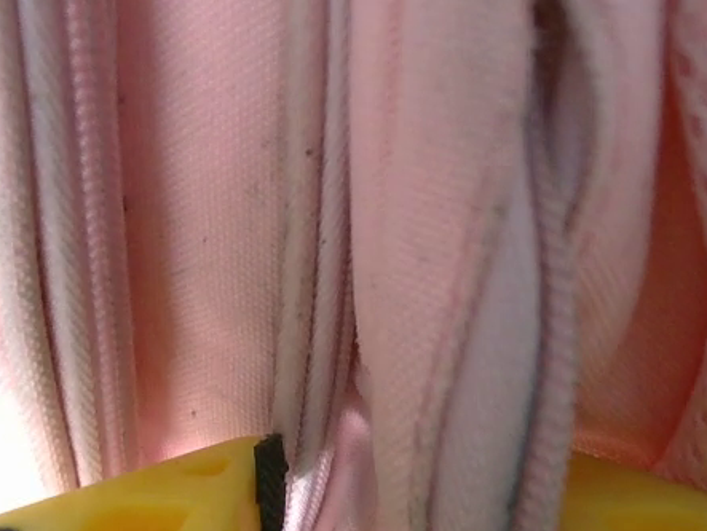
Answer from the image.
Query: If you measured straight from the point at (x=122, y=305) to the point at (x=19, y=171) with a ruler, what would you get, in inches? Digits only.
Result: 0.9
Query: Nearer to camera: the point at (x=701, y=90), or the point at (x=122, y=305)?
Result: point at (x=701, y=90)
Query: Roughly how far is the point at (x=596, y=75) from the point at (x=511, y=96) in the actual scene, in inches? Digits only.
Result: 0.4
